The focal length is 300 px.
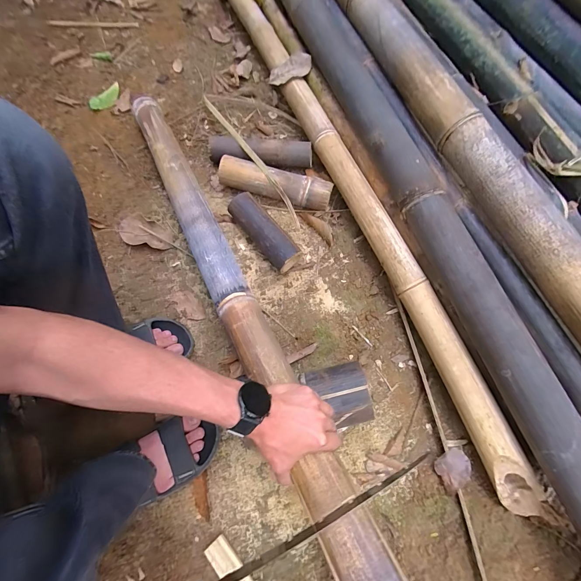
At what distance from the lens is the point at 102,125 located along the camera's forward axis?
2.416 feet

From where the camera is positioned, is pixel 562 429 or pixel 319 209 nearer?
pixel 562 429

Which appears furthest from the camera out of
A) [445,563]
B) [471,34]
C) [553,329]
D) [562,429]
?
[471,34]

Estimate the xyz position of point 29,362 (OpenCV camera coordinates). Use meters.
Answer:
(-0.212, 0.059, 0.241)

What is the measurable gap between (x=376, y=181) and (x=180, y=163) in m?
0.41

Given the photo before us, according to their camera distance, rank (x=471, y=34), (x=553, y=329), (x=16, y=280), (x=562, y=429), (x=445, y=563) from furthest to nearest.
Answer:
(x=471, y=34) → (x=553, y=329) → (x=445, y=563) → (x=562, y=429) → (x=16, y=280)

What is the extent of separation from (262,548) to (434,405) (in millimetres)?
376

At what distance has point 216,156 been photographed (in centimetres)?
69.1

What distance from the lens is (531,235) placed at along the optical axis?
20.21 inches

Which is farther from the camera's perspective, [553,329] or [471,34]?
[471,34]

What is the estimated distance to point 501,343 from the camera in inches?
17.88

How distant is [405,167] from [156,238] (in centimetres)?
52.5

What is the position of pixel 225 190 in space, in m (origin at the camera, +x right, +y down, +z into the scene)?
(-0.150, -0.232, 0.686)

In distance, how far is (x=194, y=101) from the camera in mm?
771

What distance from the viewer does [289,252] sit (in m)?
0.58

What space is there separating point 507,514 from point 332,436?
14.12 inches

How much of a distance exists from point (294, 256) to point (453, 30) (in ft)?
2.37

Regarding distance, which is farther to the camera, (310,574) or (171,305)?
(171,305)

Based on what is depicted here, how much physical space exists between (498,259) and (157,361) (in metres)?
0.61

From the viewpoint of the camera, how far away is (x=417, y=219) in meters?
0.53

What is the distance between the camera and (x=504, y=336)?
0.45 metres

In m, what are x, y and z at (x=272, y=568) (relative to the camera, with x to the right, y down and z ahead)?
(-0.029, 0.450, 0.481)

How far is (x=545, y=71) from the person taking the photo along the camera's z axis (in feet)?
2.35
